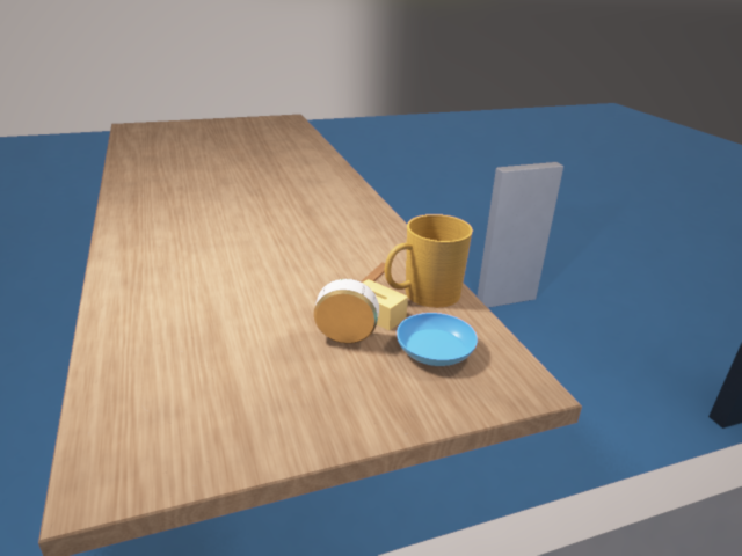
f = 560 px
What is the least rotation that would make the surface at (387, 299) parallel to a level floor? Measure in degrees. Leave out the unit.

4

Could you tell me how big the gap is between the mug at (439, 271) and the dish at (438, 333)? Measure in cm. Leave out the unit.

4.9

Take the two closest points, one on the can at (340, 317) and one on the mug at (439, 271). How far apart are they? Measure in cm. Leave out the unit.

7.0

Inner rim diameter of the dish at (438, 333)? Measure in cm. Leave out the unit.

10.3

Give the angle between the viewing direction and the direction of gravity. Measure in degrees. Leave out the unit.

60

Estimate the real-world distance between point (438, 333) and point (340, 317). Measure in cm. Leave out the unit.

14.4

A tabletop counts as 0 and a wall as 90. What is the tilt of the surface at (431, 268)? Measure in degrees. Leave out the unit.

88

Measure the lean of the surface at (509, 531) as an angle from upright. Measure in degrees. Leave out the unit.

90

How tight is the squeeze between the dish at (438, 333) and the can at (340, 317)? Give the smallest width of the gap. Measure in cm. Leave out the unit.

2.9

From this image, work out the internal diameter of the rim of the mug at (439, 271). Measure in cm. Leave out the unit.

9.0

